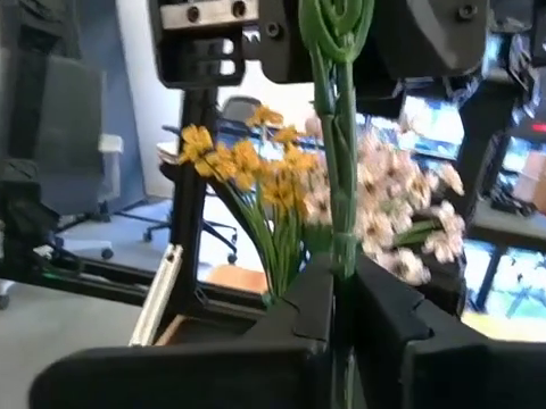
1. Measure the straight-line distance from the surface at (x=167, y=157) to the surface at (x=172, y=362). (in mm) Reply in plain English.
The surface at (x=172, y=362) lies at a distance from the surface at (x=167, y=157) of about 2643 mm.
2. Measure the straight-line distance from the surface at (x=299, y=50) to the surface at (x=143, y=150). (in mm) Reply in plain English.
The surface at (x=143, y=150) lies at a distance from the surface at (x=299, y=50) of about 3295 mm.
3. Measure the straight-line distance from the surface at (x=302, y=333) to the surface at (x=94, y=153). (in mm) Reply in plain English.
The surface at (x=94, y=153) lies at a distance from the surface at (x=302, y=333) of about 2299 mm.
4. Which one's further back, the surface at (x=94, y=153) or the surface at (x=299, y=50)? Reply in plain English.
Of the surface at (x=94, y=153) and the surface at (x=299, y=50), the camera is farther from the surface at (x=94, y=153).
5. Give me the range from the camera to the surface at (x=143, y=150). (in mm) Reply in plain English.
The camera sees the surface at (x=143, y=150) at a depth of 3196 mm.
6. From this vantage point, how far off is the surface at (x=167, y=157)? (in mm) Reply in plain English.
In this image, the depth of the surface at (x=167, y=157) is roughly 2567 mm.
